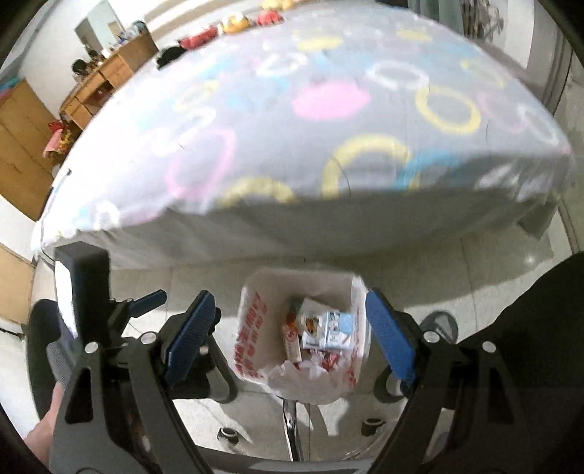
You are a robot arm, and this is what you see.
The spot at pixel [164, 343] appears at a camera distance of 6.8 centimetres.
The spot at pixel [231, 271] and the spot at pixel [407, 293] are 52.2 centimetres apart.
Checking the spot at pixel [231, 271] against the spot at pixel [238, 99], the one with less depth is the spot at pixel [238, 99].
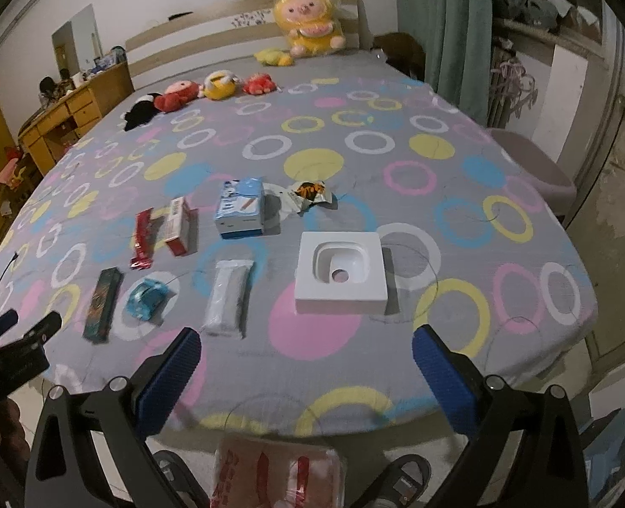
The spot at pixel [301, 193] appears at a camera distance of 37.7 centimetres.
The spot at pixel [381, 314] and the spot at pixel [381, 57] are 157.3 centimetres apart.
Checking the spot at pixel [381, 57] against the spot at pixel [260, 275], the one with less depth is the spot at pixel [260, 275].
